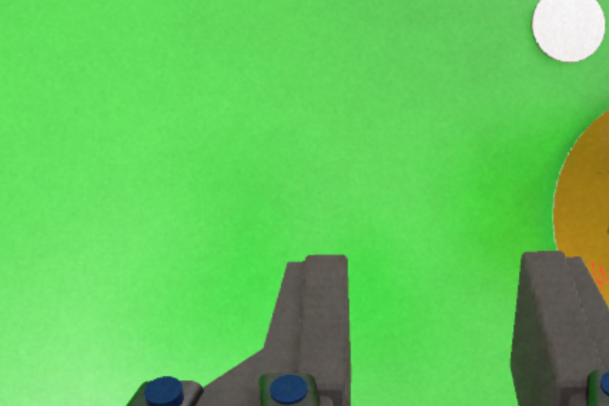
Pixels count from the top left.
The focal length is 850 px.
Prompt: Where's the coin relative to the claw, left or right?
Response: right

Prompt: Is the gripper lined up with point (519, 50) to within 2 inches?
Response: yes

